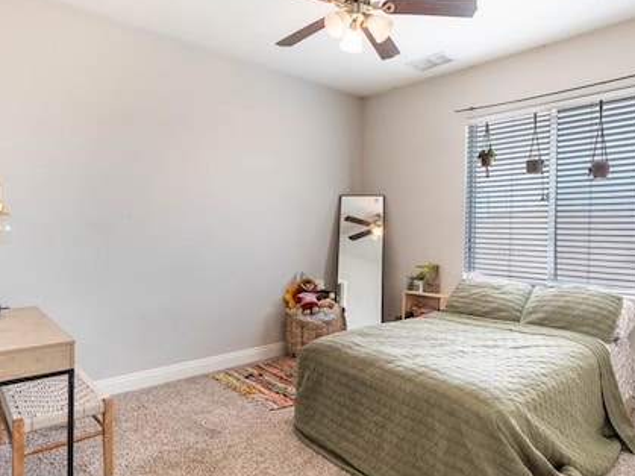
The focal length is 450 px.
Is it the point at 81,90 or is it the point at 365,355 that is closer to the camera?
the point at 365,355

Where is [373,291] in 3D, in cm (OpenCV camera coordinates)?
(58, 54, 459)

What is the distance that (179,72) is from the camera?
144 inches

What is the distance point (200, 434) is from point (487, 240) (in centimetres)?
271

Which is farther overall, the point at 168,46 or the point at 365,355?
the point at 168,46

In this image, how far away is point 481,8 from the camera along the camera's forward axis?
288 centimetres

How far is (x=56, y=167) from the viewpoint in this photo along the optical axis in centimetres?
316

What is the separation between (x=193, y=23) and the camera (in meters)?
3.30

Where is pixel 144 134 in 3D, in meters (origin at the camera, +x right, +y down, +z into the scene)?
(-1.28, -0.78, 3.50)

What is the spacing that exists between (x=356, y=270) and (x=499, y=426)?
2.93 meters

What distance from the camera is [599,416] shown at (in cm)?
236

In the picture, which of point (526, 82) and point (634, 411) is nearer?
point (634, 411)

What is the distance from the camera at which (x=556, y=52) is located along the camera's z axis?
3.33 metres

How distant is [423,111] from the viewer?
14.2 feet

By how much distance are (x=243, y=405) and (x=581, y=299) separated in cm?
241

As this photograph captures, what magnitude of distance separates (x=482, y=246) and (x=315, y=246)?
1623mm

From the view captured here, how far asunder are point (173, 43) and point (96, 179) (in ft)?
4.00

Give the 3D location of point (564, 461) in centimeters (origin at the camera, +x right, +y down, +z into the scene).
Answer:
(106, 96, 188)

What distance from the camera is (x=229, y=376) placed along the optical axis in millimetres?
3773

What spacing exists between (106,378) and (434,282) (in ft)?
9.11

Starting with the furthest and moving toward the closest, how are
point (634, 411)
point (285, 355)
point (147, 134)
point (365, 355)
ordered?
point (285, 355)
point (147, 134)
point (634, 411)
point (365, 355)

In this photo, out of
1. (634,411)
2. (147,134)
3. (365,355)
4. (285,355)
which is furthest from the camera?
(285,355)

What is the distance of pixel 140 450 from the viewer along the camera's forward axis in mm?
2587
